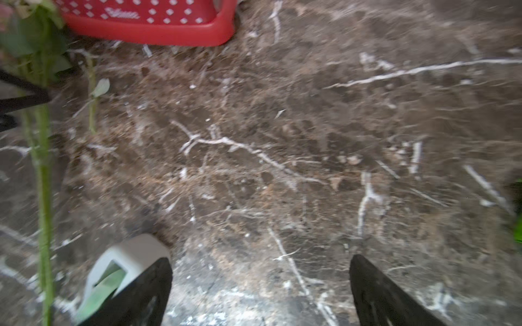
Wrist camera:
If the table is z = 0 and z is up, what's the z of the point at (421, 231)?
Approx. 0 millimeters

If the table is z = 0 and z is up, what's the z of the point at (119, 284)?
Approx. 48 millimeters

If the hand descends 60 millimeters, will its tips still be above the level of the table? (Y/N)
Y

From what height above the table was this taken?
Approx. 234 millimeters

